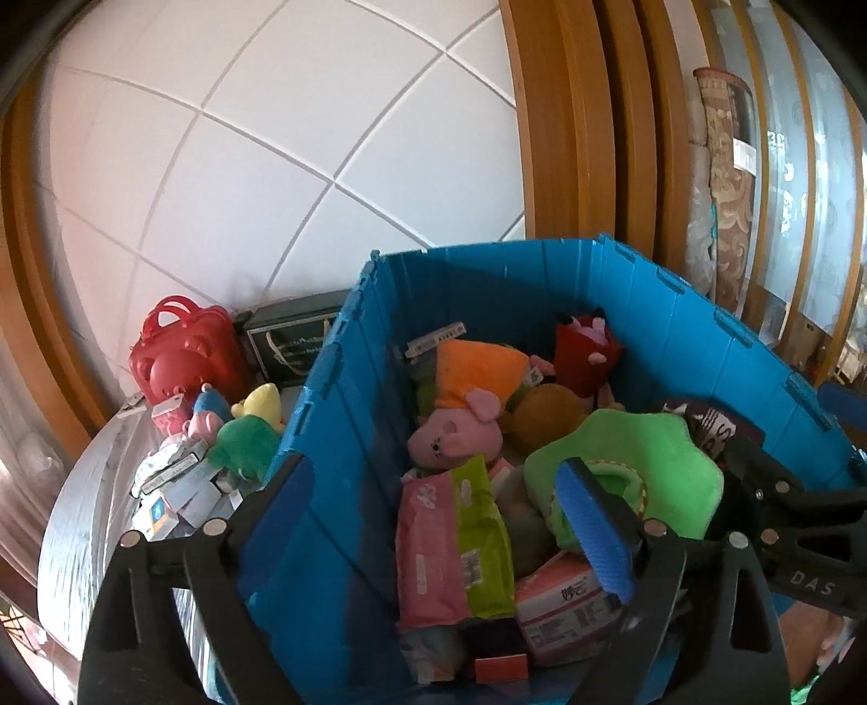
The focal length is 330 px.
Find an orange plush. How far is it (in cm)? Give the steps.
Location: (477, 373)
Edge pixels: (435, 373), (525, 376)
Apparent span = sqrt((525 - 435)^2 + (376 - 373)^2) = 90 px
True span: about 12.0 cm
Depth = focal length * true span / apparent span = 330 * 12.0 / 90 = 44.0 cm
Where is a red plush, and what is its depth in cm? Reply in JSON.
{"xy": [586, 353], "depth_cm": 44.4}
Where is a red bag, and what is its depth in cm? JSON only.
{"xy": [183, 353], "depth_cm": 58.2}
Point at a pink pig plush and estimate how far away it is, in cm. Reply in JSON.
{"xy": [455, 440], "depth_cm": 38.3}
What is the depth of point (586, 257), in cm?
50.9
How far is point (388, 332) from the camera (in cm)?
44.5
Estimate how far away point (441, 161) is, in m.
0.655
